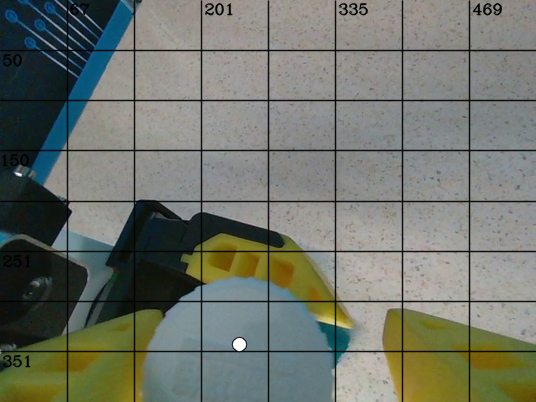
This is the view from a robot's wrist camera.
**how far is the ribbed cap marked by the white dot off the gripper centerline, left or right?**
About 0.007 m left, I think.

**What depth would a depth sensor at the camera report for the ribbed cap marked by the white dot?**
I'd say 0.068 m.

